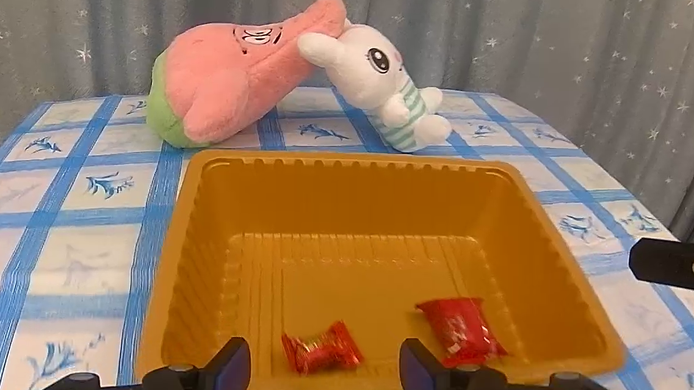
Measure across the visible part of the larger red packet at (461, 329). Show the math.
Real span: about 3.4 cm
Edges: (438, 341), (484, 318)
Span in pixels = sqrt((484 - 438)^2 + (341 - 318)^2) = 51 px
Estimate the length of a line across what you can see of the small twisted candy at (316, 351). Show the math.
Real span: about 4.3 cm
Edges: (287, 358), (355, 342)
Span in pixels = sqrt((355 - 287)^2 + (358 - 342)^2) = 70 px
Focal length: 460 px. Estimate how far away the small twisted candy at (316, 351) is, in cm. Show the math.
Distance from the camera = focal length * real span / span in pixels = 460 * 4.3 / 70 = 28.3 cm
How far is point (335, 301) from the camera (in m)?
0.32
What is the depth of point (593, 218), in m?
0.44
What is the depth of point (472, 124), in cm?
61.6
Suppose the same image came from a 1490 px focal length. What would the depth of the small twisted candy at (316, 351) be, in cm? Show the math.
Distance from the camera = focal length * real span / span in pixels = 1490 * 4.3 / 70 = 91.5 cm
